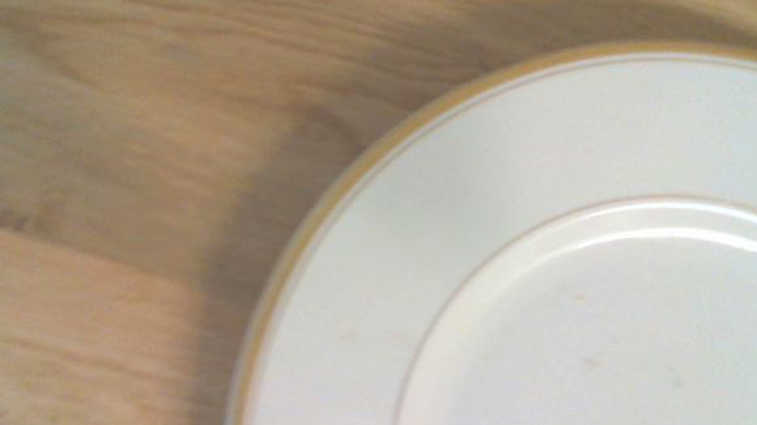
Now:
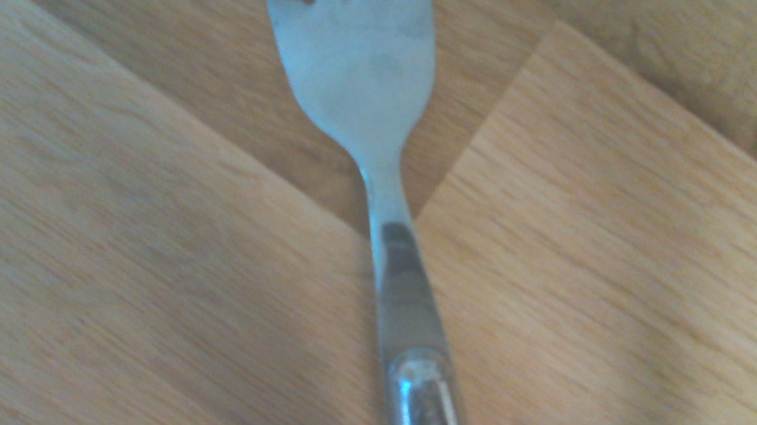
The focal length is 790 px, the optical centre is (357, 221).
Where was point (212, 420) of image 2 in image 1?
out of view
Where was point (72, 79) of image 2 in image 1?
out of view
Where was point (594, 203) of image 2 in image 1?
out of view
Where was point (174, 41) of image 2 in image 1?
out of view
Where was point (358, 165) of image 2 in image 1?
out of view
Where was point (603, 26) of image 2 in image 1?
out of view
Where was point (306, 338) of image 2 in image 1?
out of view
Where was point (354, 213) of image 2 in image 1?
out of view
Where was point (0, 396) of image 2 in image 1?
out of view
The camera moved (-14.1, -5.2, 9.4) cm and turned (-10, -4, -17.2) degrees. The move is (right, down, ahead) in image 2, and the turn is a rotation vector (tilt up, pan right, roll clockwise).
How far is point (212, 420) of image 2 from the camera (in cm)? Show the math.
Match in image 1: out of view, so can't triangulate
Depth by eye ≈ 14.2 cm
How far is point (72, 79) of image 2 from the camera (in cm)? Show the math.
Match in image 1: out of view, so can't triangulate
Depth by eye ≈ 13.7 cm
